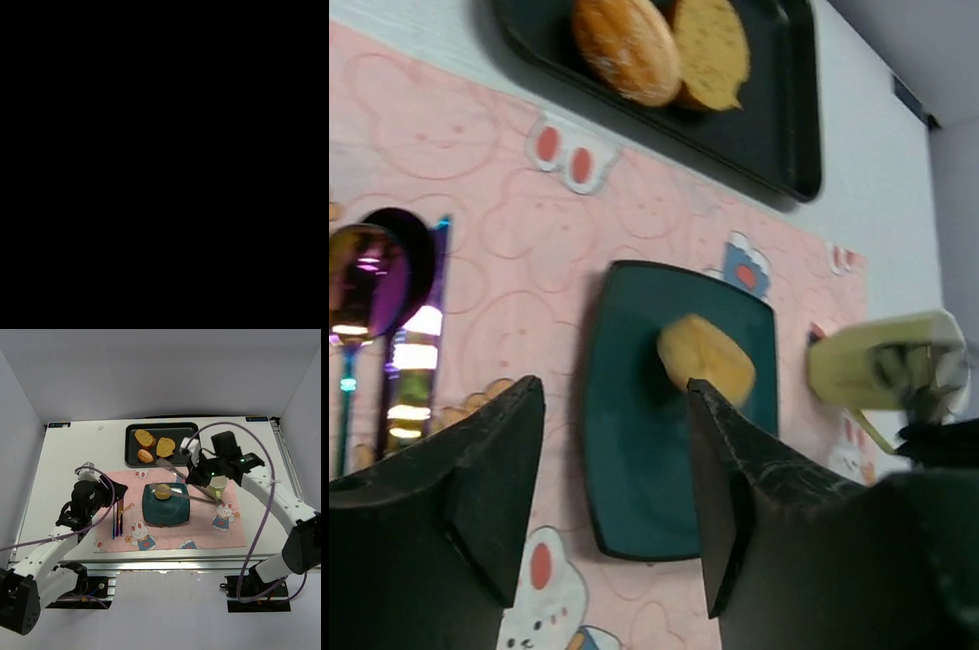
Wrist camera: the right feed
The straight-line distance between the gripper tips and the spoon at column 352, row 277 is 0.135 m.
